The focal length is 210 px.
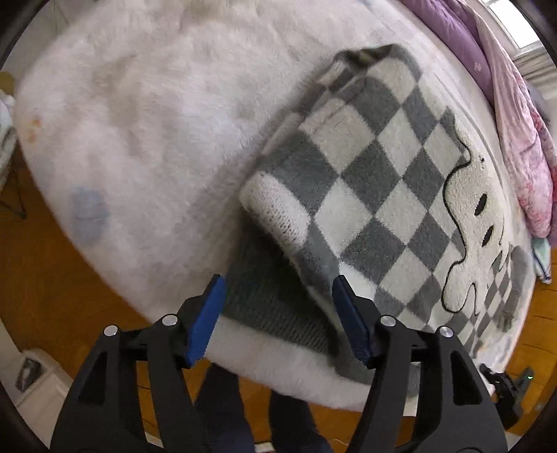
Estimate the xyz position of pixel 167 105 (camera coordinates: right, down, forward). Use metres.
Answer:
(-0.101, -0.107, 0.150)

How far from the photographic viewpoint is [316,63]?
18.8cm

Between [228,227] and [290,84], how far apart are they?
151mm

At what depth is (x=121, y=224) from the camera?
13.9cm

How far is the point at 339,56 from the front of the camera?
184 millimetres

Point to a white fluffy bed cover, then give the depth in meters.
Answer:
(146, 115), 0.144 meters

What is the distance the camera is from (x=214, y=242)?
0.158m

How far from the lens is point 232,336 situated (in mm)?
152

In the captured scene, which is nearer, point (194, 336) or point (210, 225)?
point (194, 336)

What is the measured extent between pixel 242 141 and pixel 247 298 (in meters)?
0.124

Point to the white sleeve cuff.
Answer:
(278, 208)

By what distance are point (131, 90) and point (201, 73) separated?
2.92 inches

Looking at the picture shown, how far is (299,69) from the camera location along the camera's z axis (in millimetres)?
182

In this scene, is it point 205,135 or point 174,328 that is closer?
point 174,328

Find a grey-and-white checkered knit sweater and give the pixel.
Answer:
(376, 167)

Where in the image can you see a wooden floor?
[38,272]

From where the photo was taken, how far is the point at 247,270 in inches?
5.95

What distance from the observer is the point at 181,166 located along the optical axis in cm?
15.4

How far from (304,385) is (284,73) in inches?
12.24

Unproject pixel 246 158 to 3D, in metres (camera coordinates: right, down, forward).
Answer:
(-0.026, -0.054, 0.166)
